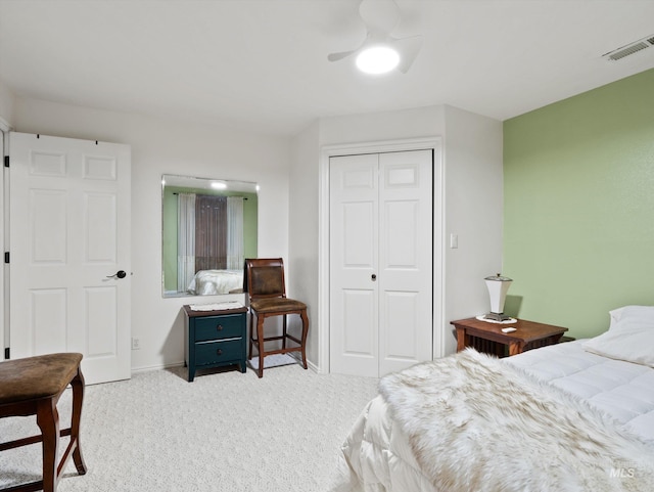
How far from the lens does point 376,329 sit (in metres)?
3.32

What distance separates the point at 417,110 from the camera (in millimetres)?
3160

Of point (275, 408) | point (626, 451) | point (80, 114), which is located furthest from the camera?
point (80, 114)

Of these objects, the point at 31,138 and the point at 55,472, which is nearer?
the point at 55,472

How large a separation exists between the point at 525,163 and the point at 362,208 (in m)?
1.56

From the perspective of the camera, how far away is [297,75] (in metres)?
2.59

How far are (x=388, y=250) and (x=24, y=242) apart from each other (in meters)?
3.09

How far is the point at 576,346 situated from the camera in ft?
7.09

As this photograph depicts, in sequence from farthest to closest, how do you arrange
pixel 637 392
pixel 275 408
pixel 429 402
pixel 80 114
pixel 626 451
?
pixel 80 114 → pixel 275 408 → pixel 637 392 → pixel 429 402 → pixel 626 451

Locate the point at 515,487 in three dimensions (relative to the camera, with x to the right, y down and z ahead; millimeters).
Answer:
(462, 591, 855)

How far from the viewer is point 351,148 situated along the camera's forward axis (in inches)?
131

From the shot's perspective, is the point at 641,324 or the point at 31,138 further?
the point at 31,138

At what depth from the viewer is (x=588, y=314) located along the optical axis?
2.77 metres

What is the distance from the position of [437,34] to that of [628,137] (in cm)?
166

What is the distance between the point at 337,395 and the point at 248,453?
3.26 ft

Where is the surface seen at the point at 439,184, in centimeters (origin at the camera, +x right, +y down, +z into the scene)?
(100, -55, 311)

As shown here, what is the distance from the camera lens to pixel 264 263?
12.5 ft

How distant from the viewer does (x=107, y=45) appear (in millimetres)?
2201

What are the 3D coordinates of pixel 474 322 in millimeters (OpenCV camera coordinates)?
(1285, 667, 3041)

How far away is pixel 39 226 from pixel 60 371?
6.06 ft

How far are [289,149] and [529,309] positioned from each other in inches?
119

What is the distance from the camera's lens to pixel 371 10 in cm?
172
